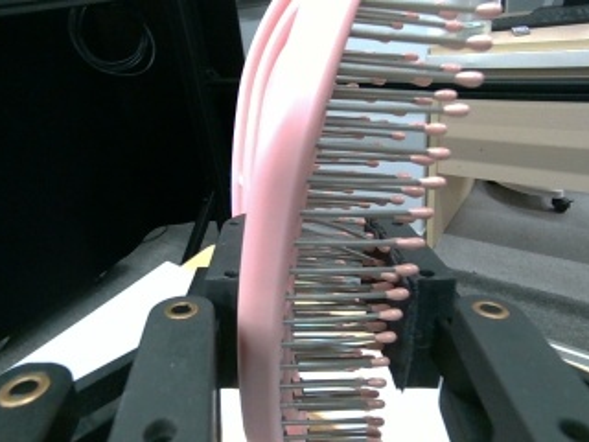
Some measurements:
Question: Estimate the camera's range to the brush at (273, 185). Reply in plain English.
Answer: I'd say 0.06 m.

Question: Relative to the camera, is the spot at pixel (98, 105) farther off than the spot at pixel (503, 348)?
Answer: Yes

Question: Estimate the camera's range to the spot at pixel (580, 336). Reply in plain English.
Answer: The camera is 1.20 m from the spot at pixel (580, 336).

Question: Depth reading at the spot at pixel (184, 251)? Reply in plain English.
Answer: It's roughly 1.62 m from the lens.

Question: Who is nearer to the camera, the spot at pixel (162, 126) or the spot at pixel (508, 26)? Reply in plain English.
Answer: The spot at pixel (508, 26), I think.

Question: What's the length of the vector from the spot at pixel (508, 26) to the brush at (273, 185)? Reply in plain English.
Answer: It comes to 1.48 m.

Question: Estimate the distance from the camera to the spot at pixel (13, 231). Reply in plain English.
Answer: About 1.18 m.

